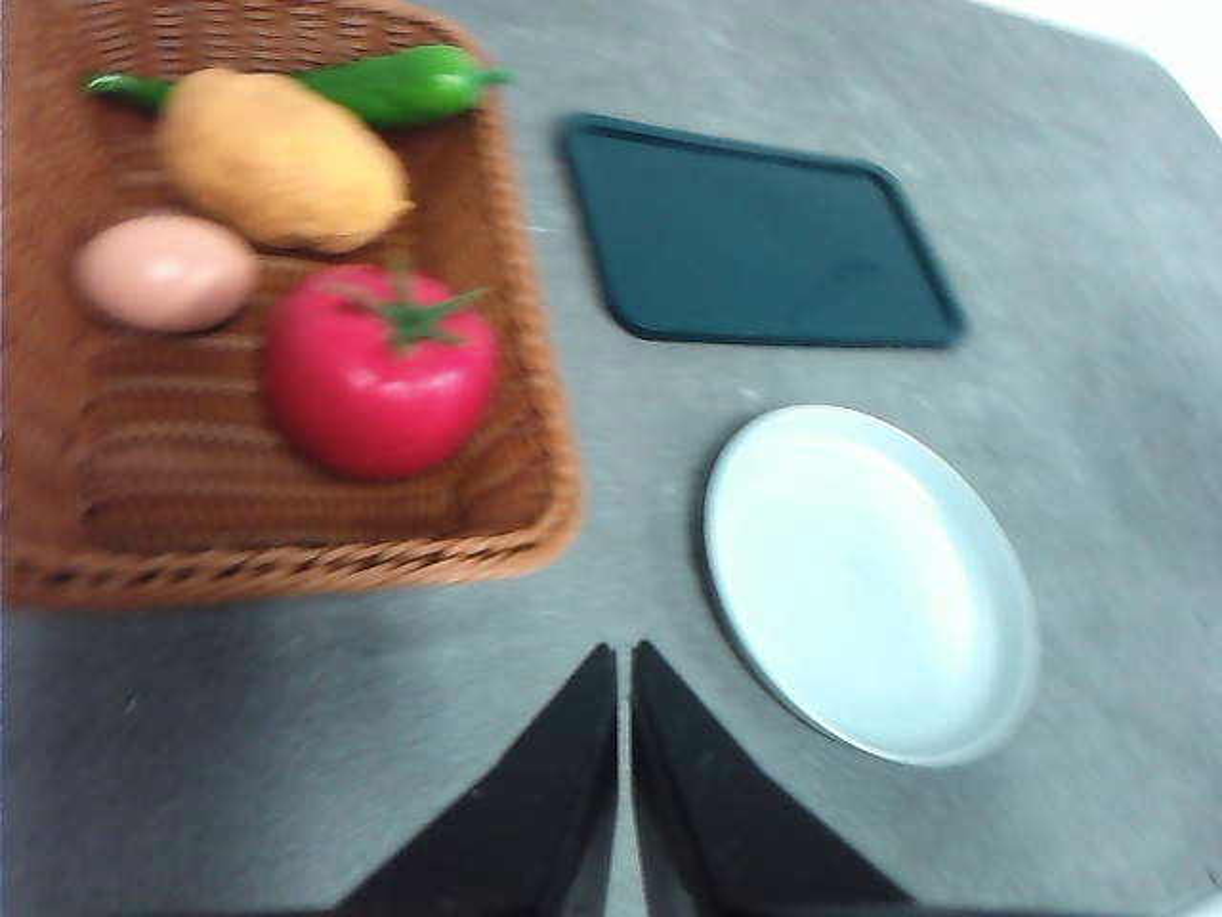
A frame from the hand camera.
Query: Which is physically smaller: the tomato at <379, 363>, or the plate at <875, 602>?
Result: The tomato.
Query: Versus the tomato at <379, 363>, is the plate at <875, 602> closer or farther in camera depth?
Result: Farther.
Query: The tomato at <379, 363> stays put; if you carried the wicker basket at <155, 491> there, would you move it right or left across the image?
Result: Right.
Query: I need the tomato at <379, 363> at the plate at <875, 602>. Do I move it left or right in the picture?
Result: Right.
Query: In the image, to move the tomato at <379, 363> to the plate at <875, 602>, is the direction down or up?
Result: Down.
